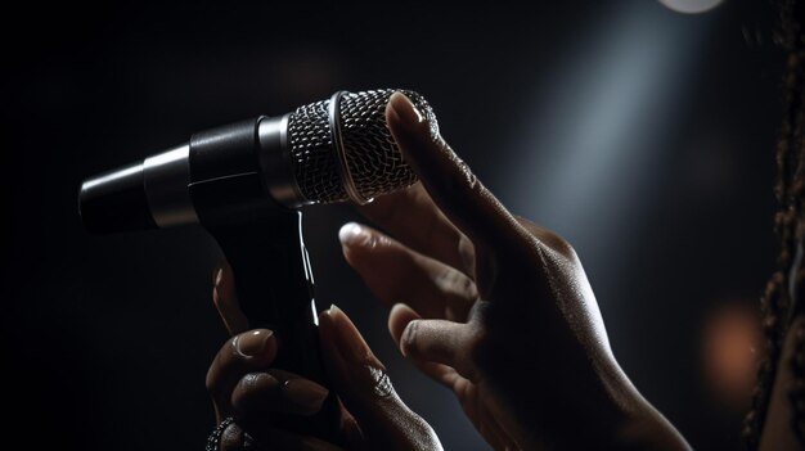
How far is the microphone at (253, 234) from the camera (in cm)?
66.6
